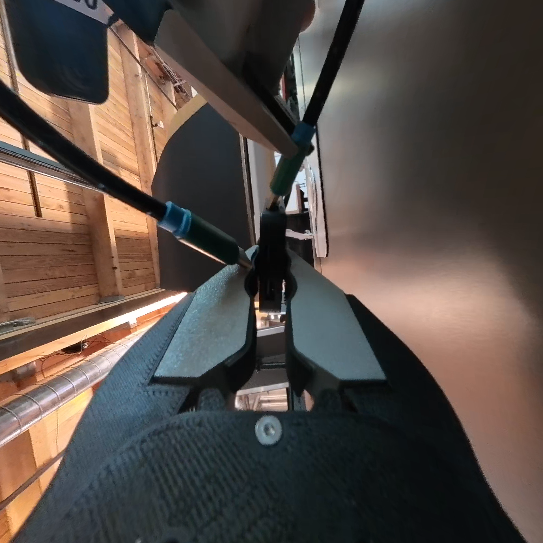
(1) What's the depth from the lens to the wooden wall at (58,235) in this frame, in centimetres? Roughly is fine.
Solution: 263 centimetres.
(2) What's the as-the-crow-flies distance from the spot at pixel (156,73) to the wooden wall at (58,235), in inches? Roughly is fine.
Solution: 171 inches.
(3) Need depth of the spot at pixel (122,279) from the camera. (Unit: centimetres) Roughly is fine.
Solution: 354 centimetres.
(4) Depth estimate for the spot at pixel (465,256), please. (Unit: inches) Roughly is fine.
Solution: 3 inches.
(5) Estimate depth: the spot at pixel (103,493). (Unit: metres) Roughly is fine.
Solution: 0.04 metres.
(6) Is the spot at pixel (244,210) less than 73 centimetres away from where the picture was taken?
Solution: Yes.
